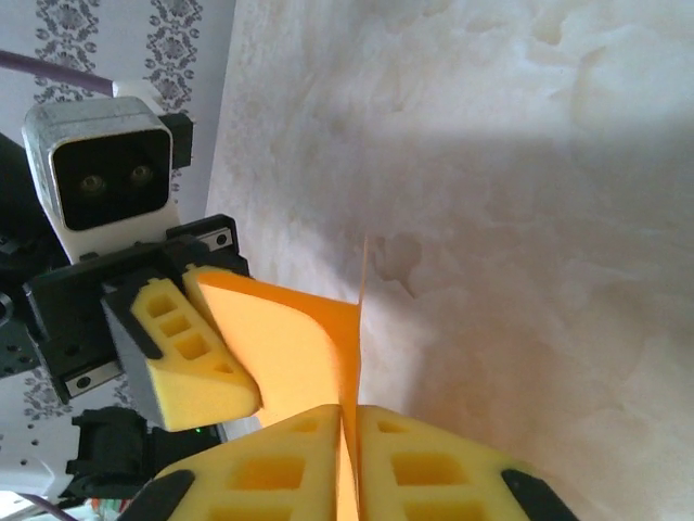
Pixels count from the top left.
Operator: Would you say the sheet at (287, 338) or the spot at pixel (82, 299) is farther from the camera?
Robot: spot at pixel (82, 299)
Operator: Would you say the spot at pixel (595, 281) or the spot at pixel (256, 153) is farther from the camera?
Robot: spot at pixel (256, 153)
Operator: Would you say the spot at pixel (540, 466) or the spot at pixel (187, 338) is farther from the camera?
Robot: spot at pixel (187, 338)
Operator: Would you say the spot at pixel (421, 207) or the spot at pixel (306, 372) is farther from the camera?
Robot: spot at pixel (421, 207)
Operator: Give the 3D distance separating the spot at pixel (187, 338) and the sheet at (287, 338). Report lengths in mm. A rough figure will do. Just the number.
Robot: 58
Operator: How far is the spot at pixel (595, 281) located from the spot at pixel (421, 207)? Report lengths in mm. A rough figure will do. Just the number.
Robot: 88
